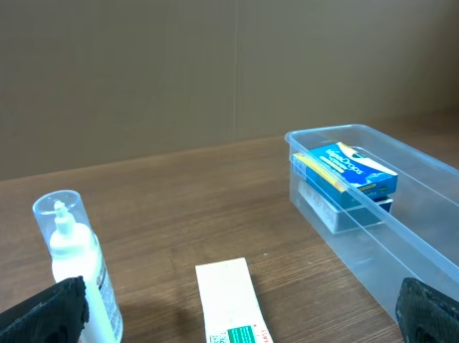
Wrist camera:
(1) How far in the gripper's pointing direction does the bottle lie beyond the fingertips? Roughly is fine.
Solution: 11 cm
(2) Suppose you drive the end effector forward by 14 cm. Would you still come up short of the blue lozenge box at pixel 365,174? True or false?
Solution: True
(3) Q: lateral offset of the bottle from the end effector's fingertips. Roughly is fine.
Solution: Left by 12 cm
(4) Tell me which way, left or right, the TCP should go for the blue lozenge box at pixel 365,174.
Solution: Right
